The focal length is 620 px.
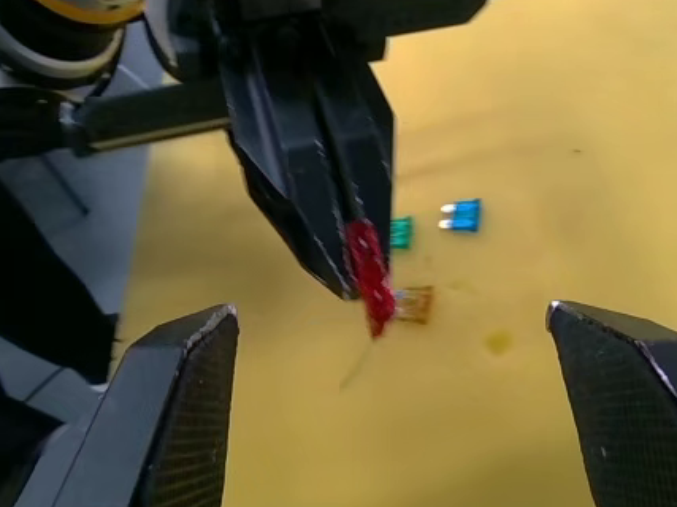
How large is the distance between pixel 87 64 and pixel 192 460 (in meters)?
0.271

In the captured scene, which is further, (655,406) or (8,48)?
(8,48)

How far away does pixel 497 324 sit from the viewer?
269 mm

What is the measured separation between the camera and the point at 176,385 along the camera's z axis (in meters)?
0.070

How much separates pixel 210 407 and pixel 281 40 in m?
0.098

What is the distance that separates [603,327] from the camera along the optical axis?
0.282 ft

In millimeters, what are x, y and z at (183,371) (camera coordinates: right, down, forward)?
(-18, 14, 72)

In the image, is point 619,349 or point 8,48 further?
point 8,48

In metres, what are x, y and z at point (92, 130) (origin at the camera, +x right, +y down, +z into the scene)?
(-0.064, -0.032, 0.162)

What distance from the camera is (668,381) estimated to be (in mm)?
69

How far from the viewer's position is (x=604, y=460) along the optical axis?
8.5 cm

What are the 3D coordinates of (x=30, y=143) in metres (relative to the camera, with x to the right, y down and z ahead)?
(-0.165, -0.059, 0.332)

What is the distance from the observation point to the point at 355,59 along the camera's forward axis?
5.88 inches

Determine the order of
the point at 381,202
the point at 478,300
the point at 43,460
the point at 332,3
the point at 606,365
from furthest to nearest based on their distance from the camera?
the point at 478,300 > the point at 332,3 > the point at 381,202 > the point at 606,365 > the point at 43,460

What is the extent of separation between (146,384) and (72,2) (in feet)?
0.773

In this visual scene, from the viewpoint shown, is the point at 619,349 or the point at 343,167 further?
the point at 343,167

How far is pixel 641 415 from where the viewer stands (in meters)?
0.074

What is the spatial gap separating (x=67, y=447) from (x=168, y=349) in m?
0.017

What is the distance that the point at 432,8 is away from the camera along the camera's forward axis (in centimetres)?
16.3

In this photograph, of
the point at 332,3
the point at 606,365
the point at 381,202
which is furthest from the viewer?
the point at 332,3

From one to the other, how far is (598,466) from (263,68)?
0.349ft

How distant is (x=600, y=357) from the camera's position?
0.285 feet
